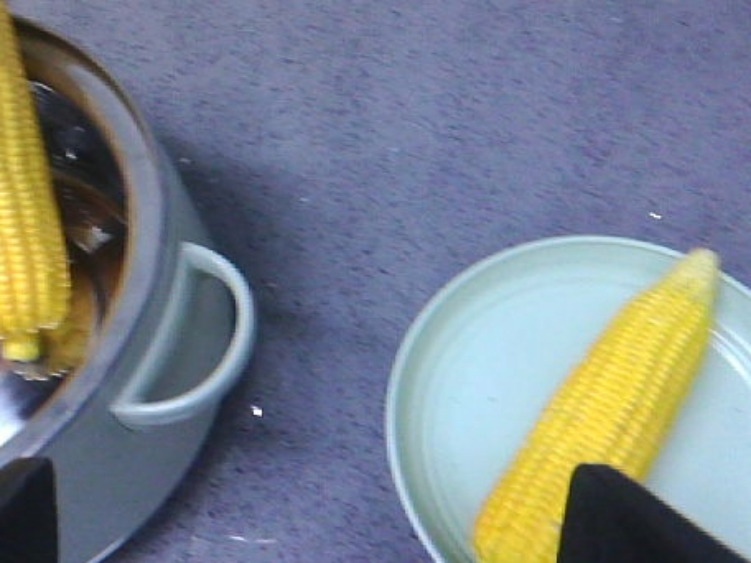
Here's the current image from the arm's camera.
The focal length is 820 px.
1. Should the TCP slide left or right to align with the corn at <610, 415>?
Right
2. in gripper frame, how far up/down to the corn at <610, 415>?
Down 0.092 meters
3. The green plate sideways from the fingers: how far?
Right 0.198 meters
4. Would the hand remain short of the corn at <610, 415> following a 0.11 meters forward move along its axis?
Yes
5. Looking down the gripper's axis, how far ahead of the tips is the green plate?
0.221 meters
